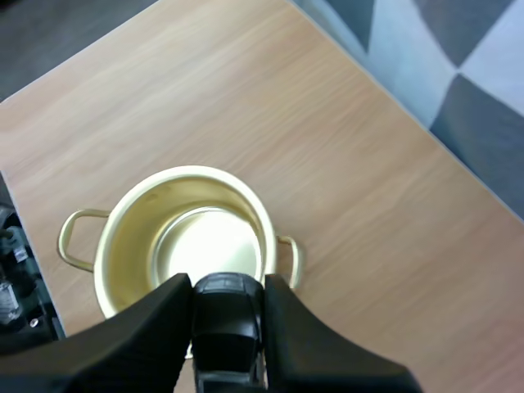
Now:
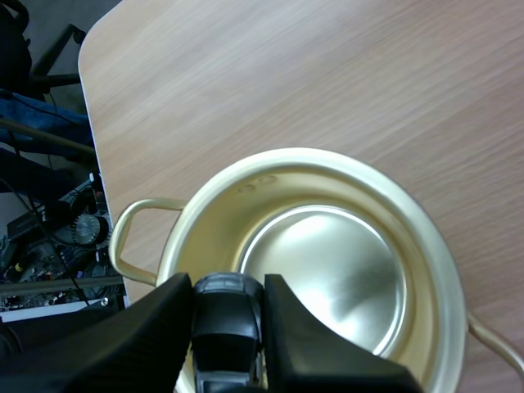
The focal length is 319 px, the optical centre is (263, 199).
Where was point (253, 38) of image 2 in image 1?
[147, 107]
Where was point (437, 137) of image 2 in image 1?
[268, 158]
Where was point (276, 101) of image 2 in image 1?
[168, 147]
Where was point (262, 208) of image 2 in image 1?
[165, 214]
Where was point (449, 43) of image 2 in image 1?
[267, 106]
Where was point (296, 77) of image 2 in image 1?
[180, 130]
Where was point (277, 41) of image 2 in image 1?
[164, 108]
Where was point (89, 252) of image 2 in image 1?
out of view
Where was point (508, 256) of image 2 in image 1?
[313, 216]
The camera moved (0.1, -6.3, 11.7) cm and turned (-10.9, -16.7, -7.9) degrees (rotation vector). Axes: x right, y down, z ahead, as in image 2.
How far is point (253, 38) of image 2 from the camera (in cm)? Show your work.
Match in image 1: (147, 107)
Lens distortion: small
With the camera's turn undone = (147, 107) rotated by (10.9, 16.7, 7.9) degrees = (258, 34)
Parallax in x = 258 − 253 = 5 px, too small to triangulate
Estimated depth ≈ 28.6 cm
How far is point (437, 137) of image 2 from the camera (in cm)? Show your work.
Match in image 1: (268, 158)
Lens distortion: small
With the camera's turn undone = (268, 158) rotated by (10.9, 16.7, 7.9) degrees = (377, 98)
Parallax in x = 377 − 437 = -60 px
Pixels from centre = 377 − 263 = 114 px
Depth = (focal length × move right − pixels from centre × move ahead) ÷ parallax = (319 × 0.1 − 114 × 11.7) ÷ (-60) = (31.9 − 1333.8) ÷ (-60) = -1301.9 ÷ (-60) = 21.7 cm
